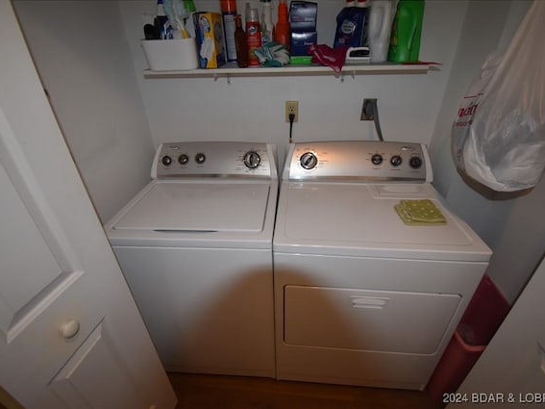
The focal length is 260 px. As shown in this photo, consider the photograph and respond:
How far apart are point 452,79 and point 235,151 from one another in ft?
3.65

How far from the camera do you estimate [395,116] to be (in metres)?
1.44

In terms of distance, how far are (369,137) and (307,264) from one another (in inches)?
36.6

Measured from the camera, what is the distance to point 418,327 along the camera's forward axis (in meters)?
1.08

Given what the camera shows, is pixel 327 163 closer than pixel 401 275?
No

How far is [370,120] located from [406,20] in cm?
47

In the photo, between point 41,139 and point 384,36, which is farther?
point 384,36

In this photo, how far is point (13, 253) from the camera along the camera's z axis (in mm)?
534

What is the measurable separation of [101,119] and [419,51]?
1.49 metres

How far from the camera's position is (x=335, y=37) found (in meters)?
1.18

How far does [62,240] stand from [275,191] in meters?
0.81

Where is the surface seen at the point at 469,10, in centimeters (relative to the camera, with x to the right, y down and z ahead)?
(86, -85, 114)

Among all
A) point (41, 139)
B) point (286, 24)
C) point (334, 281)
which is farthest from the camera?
point (286, 24)

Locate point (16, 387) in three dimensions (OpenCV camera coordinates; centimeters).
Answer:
(-55, 39, 56)

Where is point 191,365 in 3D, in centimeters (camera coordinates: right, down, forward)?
(-43, 86, 141)

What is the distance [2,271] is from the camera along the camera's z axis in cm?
52

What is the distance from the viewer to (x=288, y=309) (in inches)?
42.8

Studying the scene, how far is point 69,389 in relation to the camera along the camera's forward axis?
695mm

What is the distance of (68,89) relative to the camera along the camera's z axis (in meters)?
0.98

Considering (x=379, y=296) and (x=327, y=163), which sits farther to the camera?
(x=327, y=163)

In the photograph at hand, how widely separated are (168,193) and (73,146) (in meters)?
0.40

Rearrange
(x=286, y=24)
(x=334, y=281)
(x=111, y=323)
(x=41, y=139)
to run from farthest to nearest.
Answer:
1. (x=286, y=24)
2. (x=334, y=281)
3. (x=111, y=323)
4. (x=41, y=139)

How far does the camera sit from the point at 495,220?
127 centimetres
